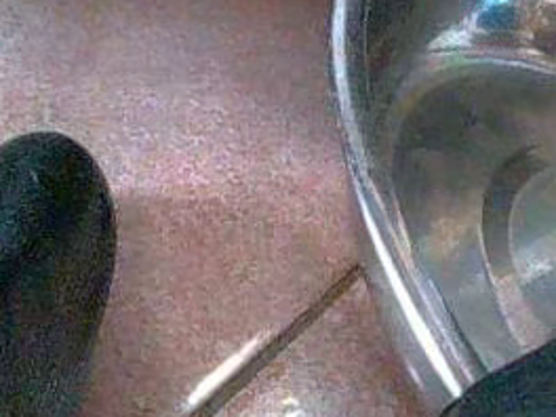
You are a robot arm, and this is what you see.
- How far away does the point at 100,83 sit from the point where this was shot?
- Roughly 12.8 cm.
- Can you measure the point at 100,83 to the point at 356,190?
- approx 5.0 cm
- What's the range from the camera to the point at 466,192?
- Somewhere near 15.0 cm.
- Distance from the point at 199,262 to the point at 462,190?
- Best guess: 5.4 cm.
